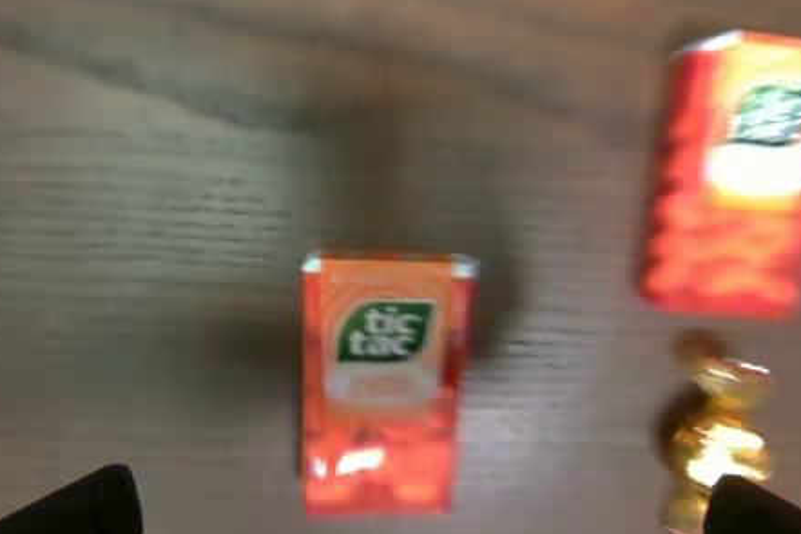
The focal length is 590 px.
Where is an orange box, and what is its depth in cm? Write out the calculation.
Pixel: (388, 299)
Edge pixels: (305, 383), (457, 383)
Span in pixels = 457 - 305 = 152 px
Actual span ~ 3.6 cm
Distance = focal length * actual span / span in pixels = 590 * 3.6 / 152 = 14.0 cm
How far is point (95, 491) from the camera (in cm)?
8.8
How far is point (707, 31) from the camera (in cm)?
15.0
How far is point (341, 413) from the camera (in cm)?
14.1
